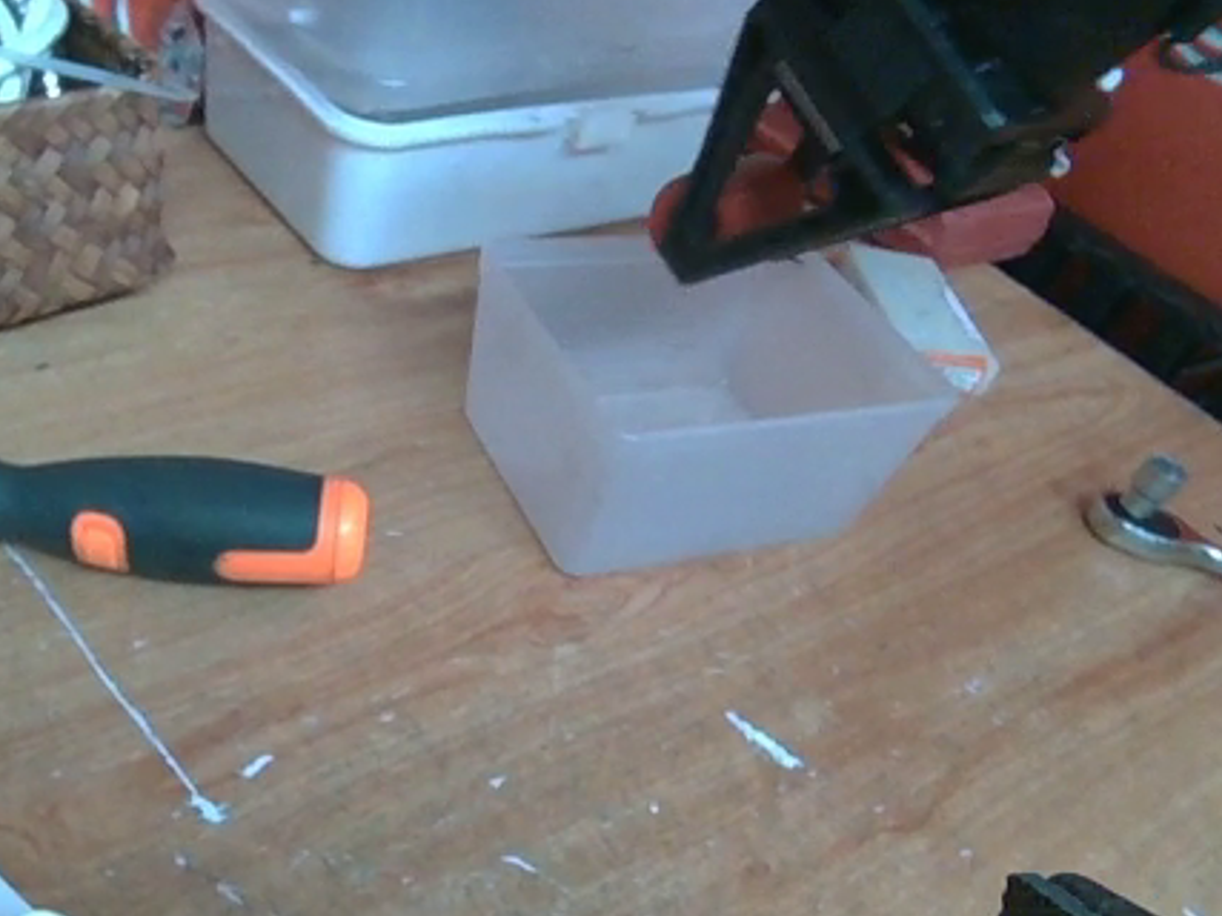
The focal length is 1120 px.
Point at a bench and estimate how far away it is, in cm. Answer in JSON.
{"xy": [459, 757], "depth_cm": 32.5}
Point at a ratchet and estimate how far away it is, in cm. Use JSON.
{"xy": [1197, 548], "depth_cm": 45.8}
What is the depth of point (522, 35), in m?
0.456
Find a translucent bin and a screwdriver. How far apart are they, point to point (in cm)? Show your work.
Translucent bin: pixel (711, 456), depth ≈ 35.3 cm
Screwdriver: pixel (155, 519), depth ≈ 32.7 cm
Gap across the image ≈ 17.0 cm
Depth gap = 35.3 − 32.7 = 2.6 cm
Distance = √(gap across the image² + depth gap²) = √(17.0² + 2.6²) = 17.2 cm
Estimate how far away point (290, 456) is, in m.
0.401
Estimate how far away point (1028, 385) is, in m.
0.550
